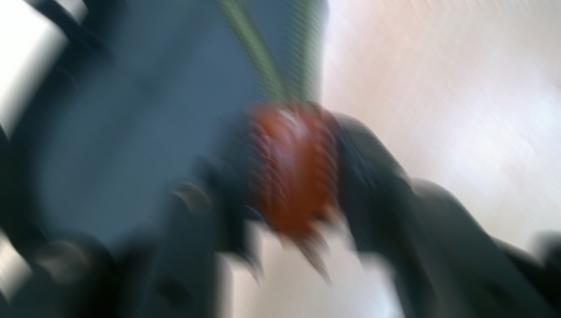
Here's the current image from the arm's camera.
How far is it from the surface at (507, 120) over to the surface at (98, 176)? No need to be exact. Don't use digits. thirty-two centimetres
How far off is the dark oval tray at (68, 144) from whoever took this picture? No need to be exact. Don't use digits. twenty-four centimetres
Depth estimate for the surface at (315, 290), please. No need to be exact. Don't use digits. twenty-four centimetres
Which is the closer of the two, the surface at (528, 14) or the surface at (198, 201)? the surface at (198, 201)
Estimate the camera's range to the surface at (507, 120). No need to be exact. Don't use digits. twenty-five centimetres
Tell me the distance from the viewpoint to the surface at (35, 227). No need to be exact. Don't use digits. twenty-three centimetres
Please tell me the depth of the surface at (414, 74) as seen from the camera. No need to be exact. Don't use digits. twenty-five centimetres
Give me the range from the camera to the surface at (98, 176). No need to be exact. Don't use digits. twenty-four centimetres
